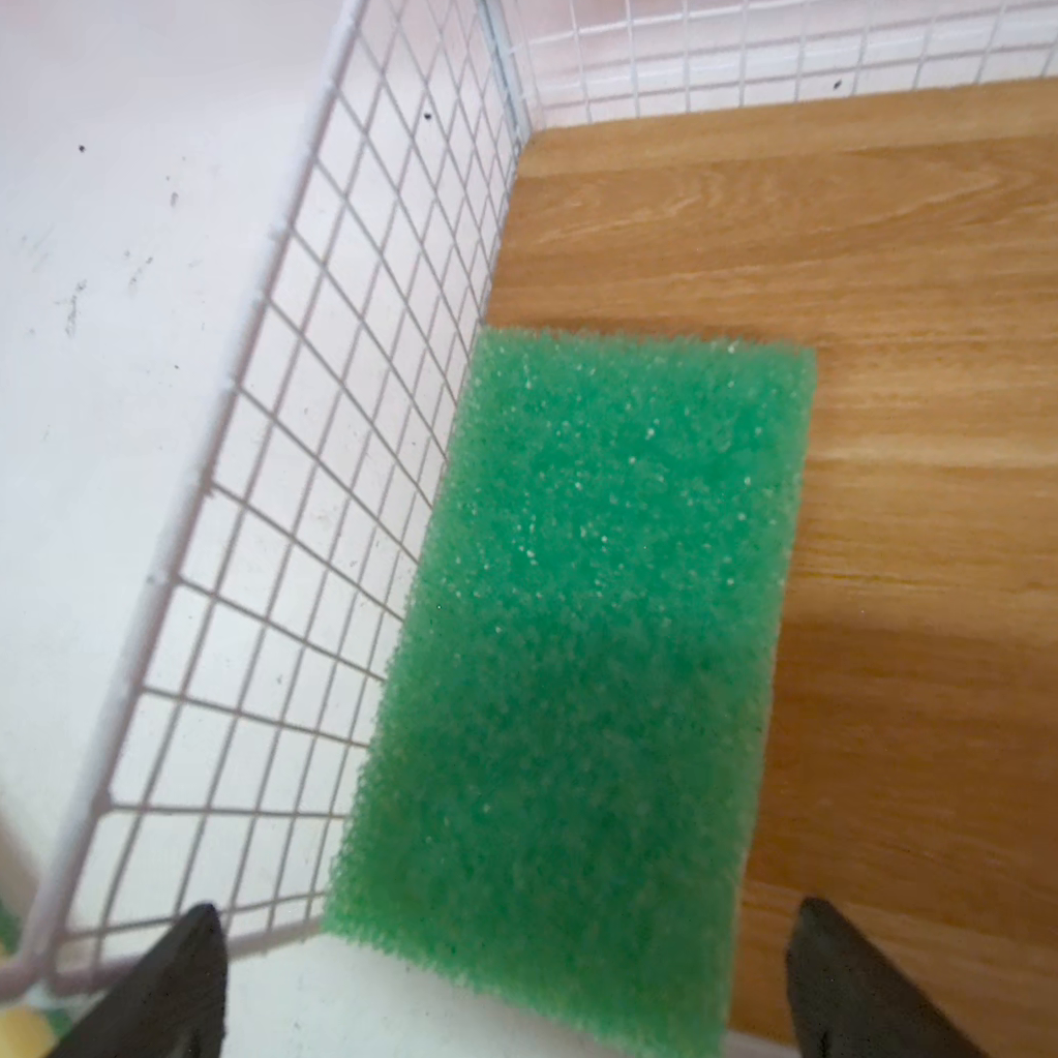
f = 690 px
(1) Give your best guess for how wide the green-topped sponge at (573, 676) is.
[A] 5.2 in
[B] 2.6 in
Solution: B
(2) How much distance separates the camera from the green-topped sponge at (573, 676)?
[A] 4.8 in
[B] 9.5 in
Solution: A
